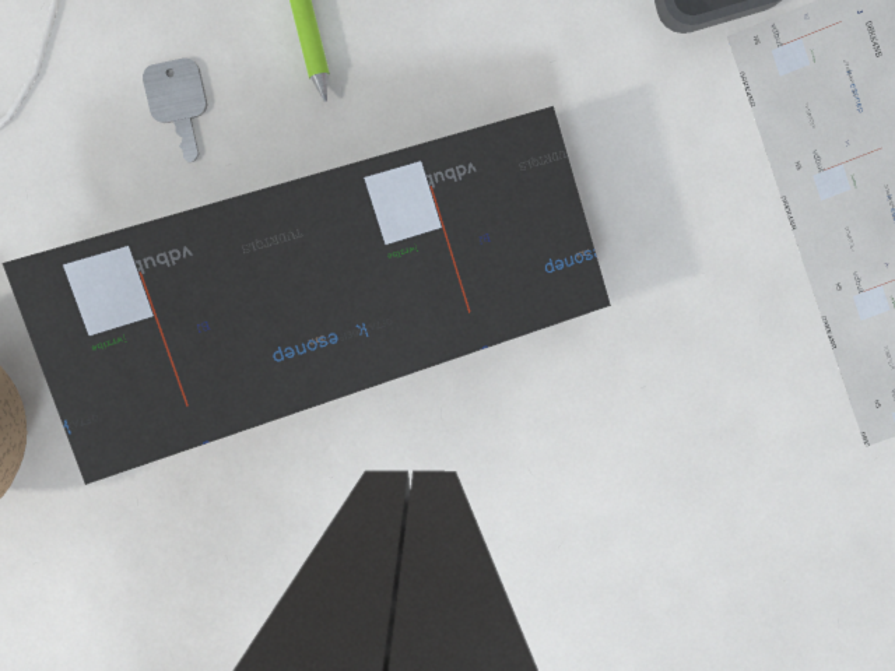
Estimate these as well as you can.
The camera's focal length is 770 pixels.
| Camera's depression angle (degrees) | 83 |
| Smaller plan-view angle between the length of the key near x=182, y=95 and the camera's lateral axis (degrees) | 79 |
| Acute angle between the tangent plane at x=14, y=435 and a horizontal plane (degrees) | 83 |
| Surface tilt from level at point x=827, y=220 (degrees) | 0 |
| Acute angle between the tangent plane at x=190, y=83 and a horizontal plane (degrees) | 0 |
